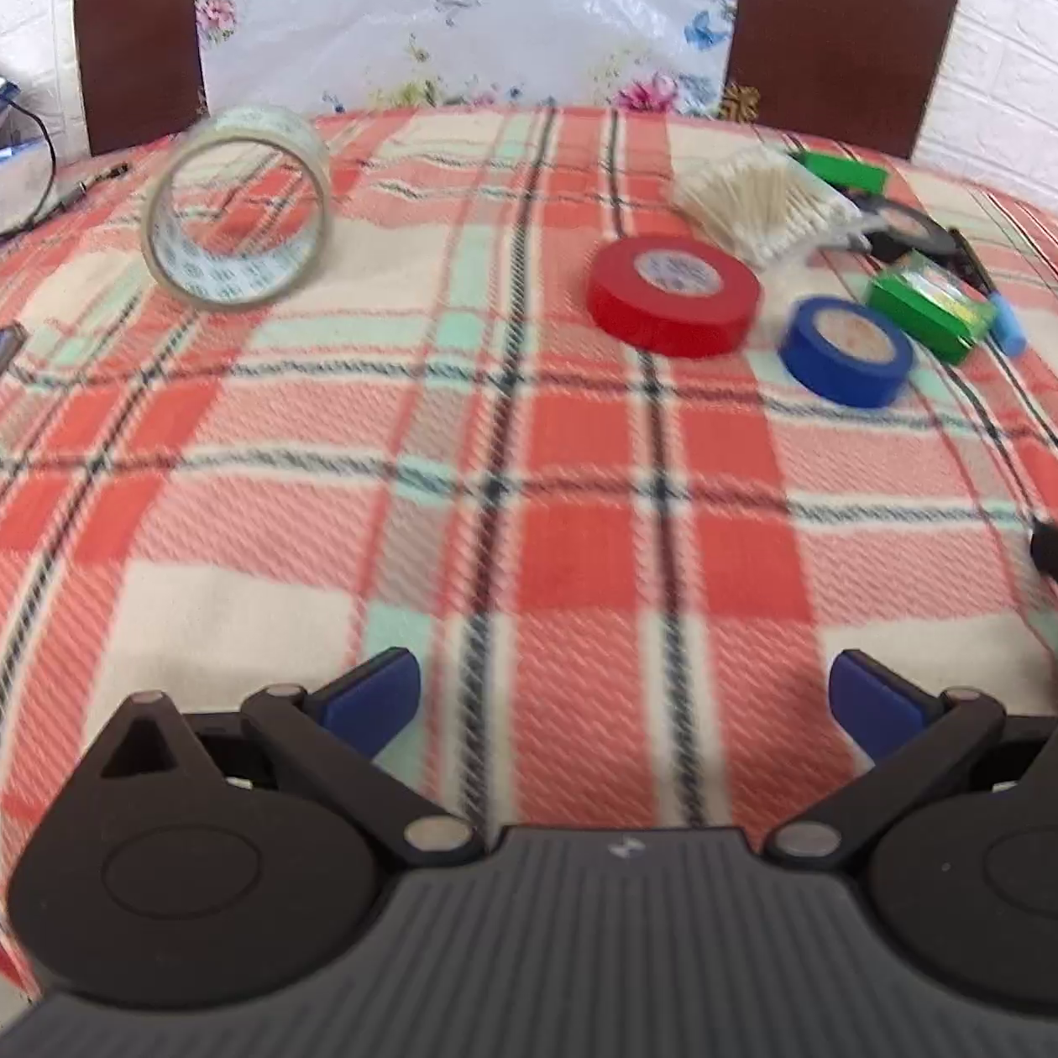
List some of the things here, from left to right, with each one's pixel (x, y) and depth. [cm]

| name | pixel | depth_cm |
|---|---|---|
| clear tape roll | [201, 278] | 22.6 |
| red tape roll | [667, 295] | 23.6 |
| cotton swab pack | [758, 204] | 29.5 |
| blue tape roll | [820, 362] | 23.2 |
| green small box | [837, 171] | 34.3 |
| black round object | [907, 228] | 34.4 |
| green small box | [934, 306] | 27.4 |

